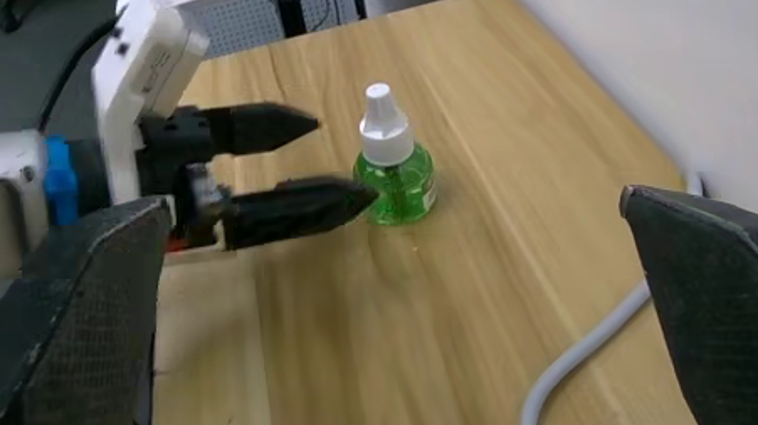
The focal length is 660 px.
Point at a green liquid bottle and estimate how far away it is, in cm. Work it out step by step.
Pixel: (395, 165)
Opposite edges: (368, 88), (410, 221)
Size in pixels = √((410 - 368)² + (221 - 88)²) = 139 px
Real size ≈ 7.5 cm
Depth = focal length · real size / size in pixels = 660 · 7.5 / 139 = 35.6 cm
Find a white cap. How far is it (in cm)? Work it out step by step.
Pixel: (384, 128)
Opposite edges: (373, 84), (393, 166)
Size in pixels = √((393 - 373)² + (166 - 84)²) = 84 px
Real size ≈ 4.5 cm
Depth = focal length · real size / size in pixels = 660 · 4.5 / 84 = 35.4 cm
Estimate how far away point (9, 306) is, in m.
0.069
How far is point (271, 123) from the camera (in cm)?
34.4
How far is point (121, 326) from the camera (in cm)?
8.1
